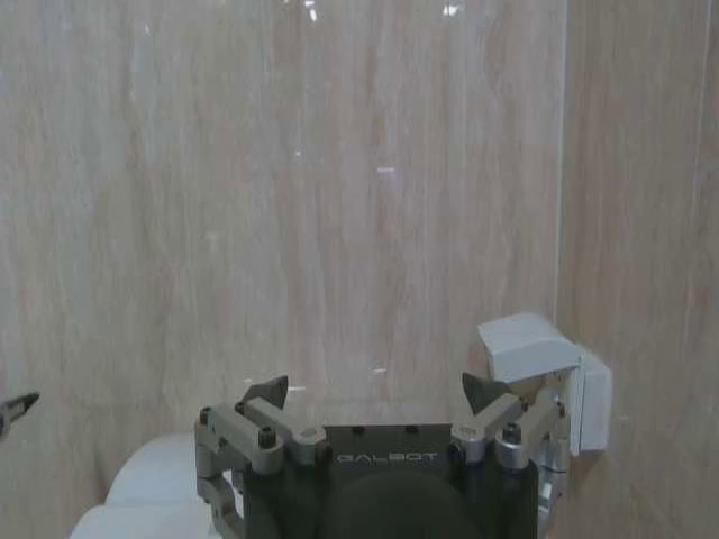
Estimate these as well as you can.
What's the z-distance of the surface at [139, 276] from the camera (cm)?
62.6cm

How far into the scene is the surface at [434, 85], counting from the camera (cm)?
57.8cm

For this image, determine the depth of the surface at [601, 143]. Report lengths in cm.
48.4cm

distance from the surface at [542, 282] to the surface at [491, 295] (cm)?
8.5cm

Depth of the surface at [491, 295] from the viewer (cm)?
61.1cm

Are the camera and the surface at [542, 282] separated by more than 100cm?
no

